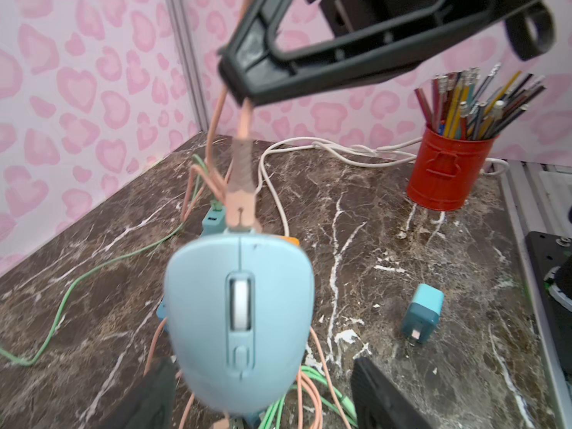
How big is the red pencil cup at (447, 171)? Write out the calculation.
Physical span ≈ 11.1 cm
Edges: (435, 210), (458, 140)
Apparent span = √((458 - 435)² + (210 - 140)²) = 74 px
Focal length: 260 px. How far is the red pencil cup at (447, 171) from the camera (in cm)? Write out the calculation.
Depth = focal length × physical span / apparent span = 260 × 11.1 / 74 = 39.0 cm
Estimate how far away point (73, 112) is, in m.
0.497
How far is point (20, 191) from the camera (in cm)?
44.9
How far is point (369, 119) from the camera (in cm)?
60.5
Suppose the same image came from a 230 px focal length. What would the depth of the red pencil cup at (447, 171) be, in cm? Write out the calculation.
Depth = focal length × physical span / apparent span = 230 × 11.1 / 74 = 34.5 cm
